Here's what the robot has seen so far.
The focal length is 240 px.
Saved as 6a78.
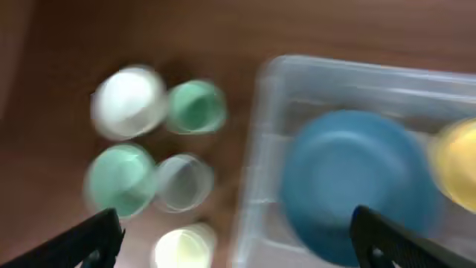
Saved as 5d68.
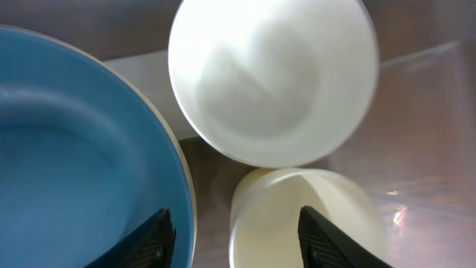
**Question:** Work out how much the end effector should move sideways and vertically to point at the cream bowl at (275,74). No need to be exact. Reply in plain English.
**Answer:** Pointing the fingers straight at the cream bowl at (275,74) calls for a shift of 29mm to the right and 32mm up.

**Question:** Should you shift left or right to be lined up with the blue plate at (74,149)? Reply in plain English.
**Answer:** To reach the blue plate at (74,149), the hand has to go left.

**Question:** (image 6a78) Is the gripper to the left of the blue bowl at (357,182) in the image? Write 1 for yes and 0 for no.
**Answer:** 1

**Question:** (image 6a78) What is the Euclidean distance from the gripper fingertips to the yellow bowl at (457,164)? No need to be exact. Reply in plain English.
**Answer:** The yellow bowl at (457,164) sits 388mm from the gripper's fingertips.

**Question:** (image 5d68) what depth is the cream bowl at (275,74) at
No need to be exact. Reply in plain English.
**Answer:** The camera is separated from the cream bowl at (275,74) by 185mm.

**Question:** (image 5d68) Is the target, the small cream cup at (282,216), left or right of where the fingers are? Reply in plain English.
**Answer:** Compared with the jaws, the small cream cup at (282,216) is off to the right.

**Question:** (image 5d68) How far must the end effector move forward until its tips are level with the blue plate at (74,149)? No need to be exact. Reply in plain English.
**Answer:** Counting only the direction the gripper points, the blue plate at (74,149) is ahead of the jaw tips by 69mm.

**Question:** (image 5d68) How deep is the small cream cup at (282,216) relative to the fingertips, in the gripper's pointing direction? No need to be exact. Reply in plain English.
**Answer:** Counting only the direction the gripper points, the small cream cup at (282,216) is ahead of the jaw tips by 78mm.

